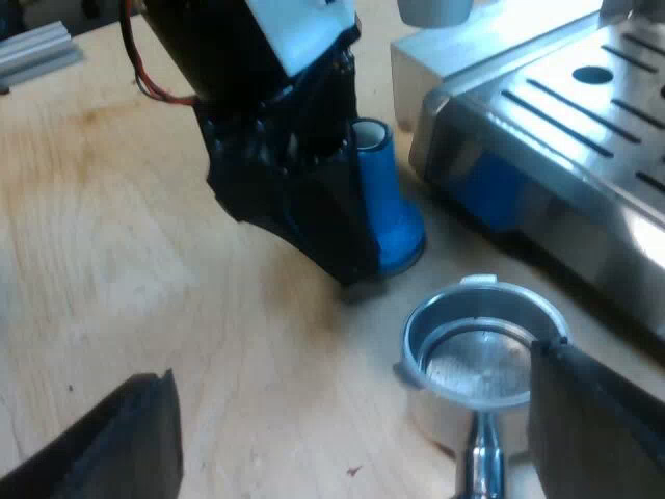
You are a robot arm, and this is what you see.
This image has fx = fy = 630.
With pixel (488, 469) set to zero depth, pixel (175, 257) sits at 13 centimeters.
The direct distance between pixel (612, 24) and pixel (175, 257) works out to 26 centimeters.
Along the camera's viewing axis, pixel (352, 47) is 47 centimeters out.
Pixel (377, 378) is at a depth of 27 centimeters.
